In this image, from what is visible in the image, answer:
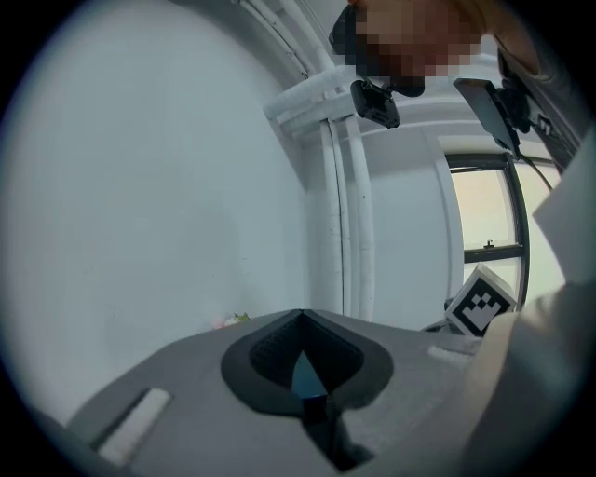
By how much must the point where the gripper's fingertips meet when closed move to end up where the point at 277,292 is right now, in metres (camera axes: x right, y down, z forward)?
(-0.140, 0.257, 0.678)

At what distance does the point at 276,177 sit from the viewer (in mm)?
832

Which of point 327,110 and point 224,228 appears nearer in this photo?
point 224,228

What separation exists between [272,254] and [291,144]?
0.899 meters

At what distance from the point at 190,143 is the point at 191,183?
0.544 ft

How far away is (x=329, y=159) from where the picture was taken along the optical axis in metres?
0.831

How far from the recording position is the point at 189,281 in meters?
0.397

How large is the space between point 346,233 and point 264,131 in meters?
0.814

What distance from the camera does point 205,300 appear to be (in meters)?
0.436

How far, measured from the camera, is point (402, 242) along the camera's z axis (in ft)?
2.577

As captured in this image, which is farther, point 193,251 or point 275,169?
point 275,169

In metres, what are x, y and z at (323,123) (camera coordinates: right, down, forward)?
(0.168, -0.841, 0.838)

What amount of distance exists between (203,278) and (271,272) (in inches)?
14.63

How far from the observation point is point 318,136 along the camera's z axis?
1.024 metres

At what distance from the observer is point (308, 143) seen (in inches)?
43.46

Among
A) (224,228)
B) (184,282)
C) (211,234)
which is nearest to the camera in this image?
(184,282)

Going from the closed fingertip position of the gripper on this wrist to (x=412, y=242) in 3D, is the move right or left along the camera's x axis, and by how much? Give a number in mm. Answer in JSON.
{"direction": "right", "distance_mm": 703}

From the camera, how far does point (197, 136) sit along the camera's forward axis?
40.9cm

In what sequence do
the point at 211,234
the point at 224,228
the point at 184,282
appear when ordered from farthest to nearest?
1. the point at 224,228
2. the point at 211,234
3. the point at 184,282

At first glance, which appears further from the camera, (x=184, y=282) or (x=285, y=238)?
(x=285, y=238)

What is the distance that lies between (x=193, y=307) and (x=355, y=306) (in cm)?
81.5

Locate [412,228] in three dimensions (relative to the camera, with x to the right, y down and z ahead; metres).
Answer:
(0.713, -0.068, 0.756)

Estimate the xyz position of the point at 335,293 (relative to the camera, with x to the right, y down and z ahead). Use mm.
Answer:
(209, 319, 788)

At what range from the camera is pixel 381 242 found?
2.791 feet

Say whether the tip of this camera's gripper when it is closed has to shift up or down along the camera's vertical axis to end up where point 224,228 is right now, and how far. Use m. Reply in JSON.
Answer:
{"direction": "up", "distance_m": 0.097}

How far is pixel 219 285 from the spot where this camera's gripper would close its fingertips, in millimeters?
521

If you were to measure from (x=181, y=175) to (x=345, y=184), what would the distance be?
80.5cm
